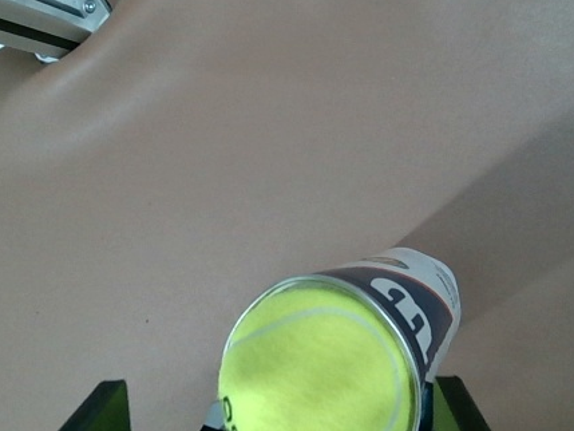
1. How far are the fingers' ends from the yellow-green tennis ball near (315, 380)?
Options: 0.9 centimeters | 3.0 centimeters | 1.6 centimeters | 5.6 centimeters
3.0 centimeters
